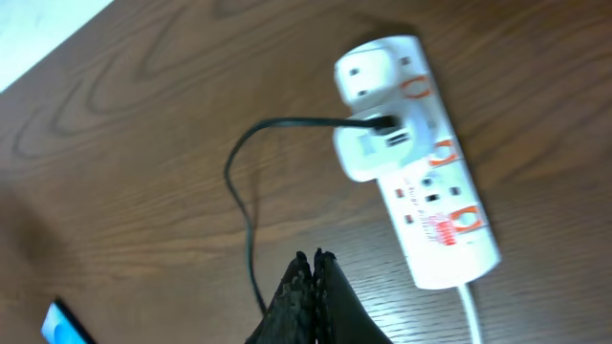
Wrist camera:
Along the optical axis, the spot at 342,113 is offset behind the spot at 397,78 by 4.7cm.
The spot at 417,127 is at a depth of 21.2cm.
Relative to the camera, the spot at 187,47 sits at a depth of 35.7cm.
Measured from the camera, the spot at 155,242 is 39.8cm away.
